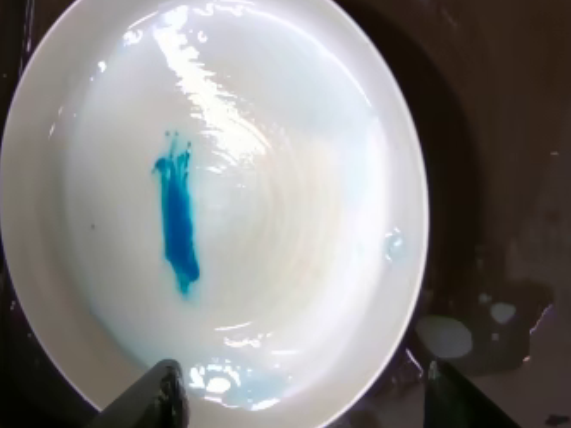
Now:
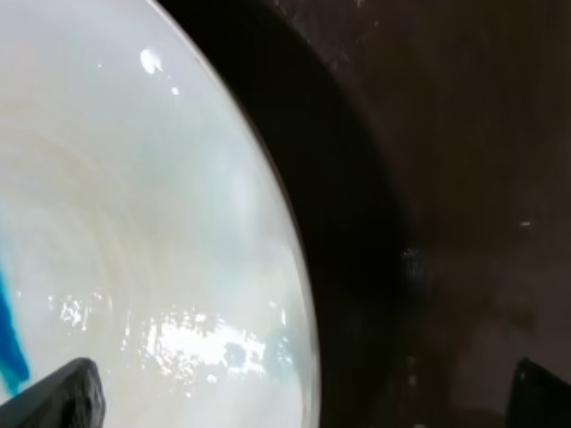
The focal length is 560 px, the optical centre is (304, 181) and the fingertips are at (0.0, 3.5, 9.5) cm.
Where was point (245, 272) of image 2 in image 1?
[371, 189]
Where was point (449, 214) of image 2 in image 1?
[506, 149]
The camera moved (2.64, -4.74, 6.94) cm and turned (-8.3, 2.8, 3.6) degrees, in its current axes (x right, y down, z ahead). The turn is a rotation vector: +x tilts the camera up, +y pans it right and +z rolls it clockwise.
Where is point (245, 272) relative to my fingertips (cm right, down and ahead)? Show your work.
Same point in image 1: (371, 189)
Lens distortion: small
With the camera's turn undone = (371, 189) rotated by (8.3, -2.8, -3.6) degrees = (342, 104)
Disparity in y = 104 - 272 = -168 px
Pixels from centre = 104 - 181 = -77 px
Depth = (focal length * move down - pixels from centre * move ahead) / disparity = (560 * (-4.74) - (-77) * 6.94) / (-168) = (-2654.4 - (-534.38)) / (-168) = -2120.02 / (-168) = 12.6 cm
Right of the camera = (x - centre x) * depth / focal length = (245 - 304) * 12.6 / 560 = -1.3 cm
Down from the camera = (y - centre y) * depth / focal length = (272 - 181) * 12.6 / 560 = 2.0 cm
Offset = (right, down, depth) - fingertips = (-1.3, 2.0, 12.6) - (0.0, 3.5, 9.5) = (-1.3, -1.5, 3.1) cm
Between the fingers? no
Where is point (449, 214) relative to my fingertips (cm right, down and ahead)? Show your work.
Same point in image 1: (506, 149)
Lens distortion: small
With the camera's turn undone = (506, 149) rotated by (8.3, -2.8, -3.6) degrees = (474, 56)
Disparity in y = 56 - 214 = -158 px
Pixels from centre = 56 - 181 = -125 px
Depth = (focal length * move down - pixels from centre * move ahead) / disparity = (560 * (-4.74) - (-125) * 6.94) / (-158) = (-2654.4 - (-867.5)) / (-158) = -1786.9 / (-158) = 11.3 cm
Right of the camera = (x - centre x) * depth / focal length = (449 - 304) * 11.3 / 560 = 2.9 cm
Down from the camera = (y - centre y) * depth / focal length = (214 - 181) * 11.3 / 560 = 0.7 cm
Offset = (right, down, depth) - fingertips = (2.9, 0.7, 11.3) - (0.0, 3.5, 9.5) = (2.9, -2.8, 1.8) cm
Between the fingers? no
